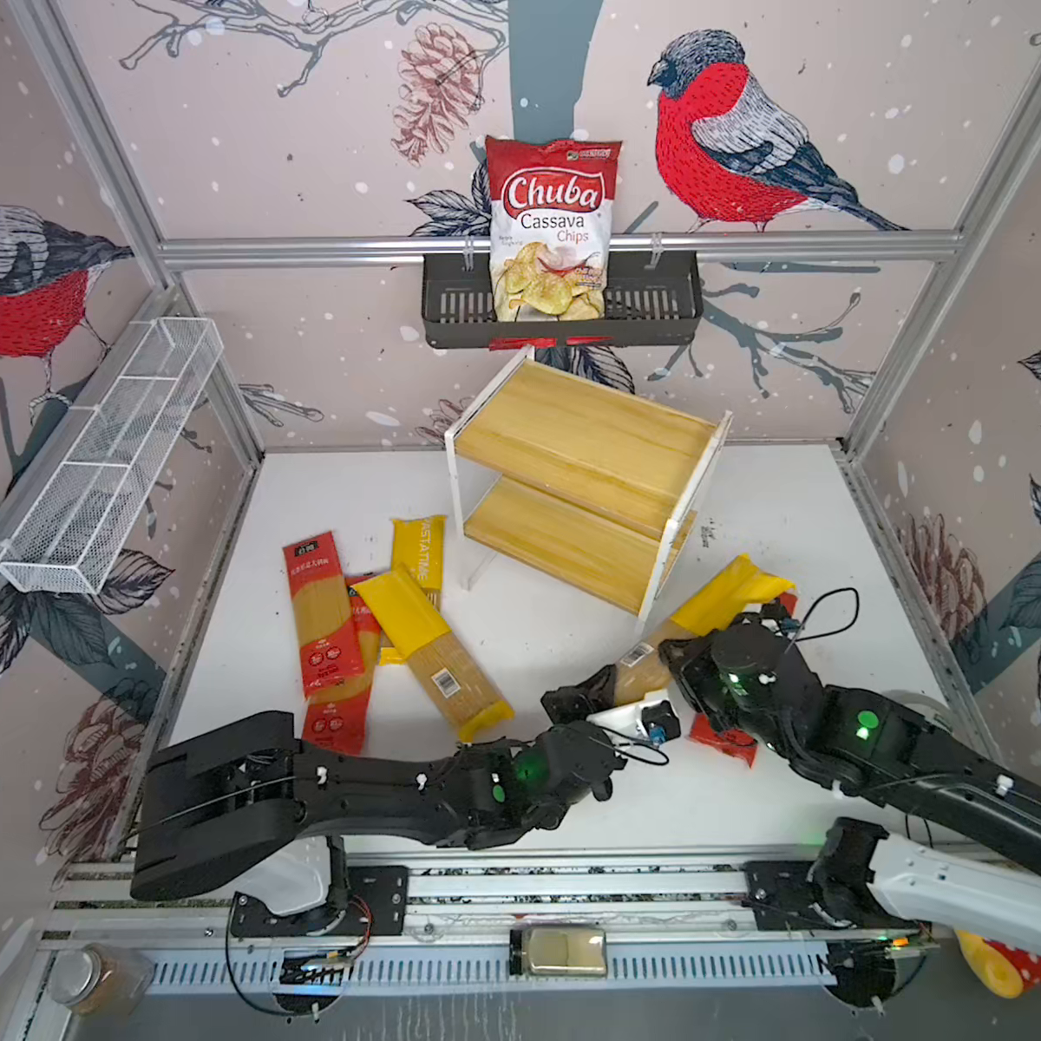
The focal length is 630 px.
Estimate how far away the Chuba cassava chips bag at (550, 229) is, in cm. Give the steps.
Actual size: about 16.7 cm
Opposite edges: (489, 229), (610, 229)
Apparent size = 610 - 489 = 121 px
Distance from the camera = focal length * actual size / apparent size = 630 * 16.7 / 121 = 87.0 cm
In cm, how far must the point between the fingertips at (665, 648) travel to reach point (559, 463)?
25.7
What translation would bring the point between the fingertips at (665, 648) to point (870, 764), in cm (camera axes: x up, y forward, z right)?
-3.2, -25.9, 10.4
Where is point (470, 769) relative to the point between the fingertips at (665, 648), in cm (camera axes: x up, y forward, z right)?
-7.2, -17.6, -22.2
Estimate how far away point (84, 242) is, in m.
0.82
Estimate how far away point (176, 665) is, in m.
1.00
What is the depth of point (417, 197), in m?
0.93
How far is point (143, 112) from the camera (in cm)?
81.8
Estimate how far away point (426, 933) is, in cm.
72.4
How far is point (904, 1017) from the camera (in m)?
0.68
